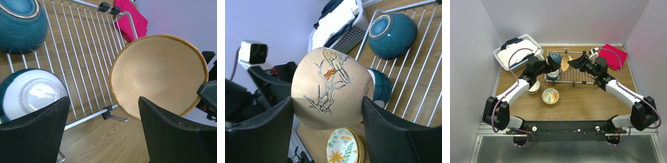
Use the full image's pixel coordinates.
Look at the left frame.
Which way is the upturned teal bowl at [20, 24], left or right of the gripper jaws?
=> left
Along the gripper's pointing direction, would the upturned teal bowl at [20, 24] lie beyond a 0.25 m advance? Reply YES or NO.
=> NO
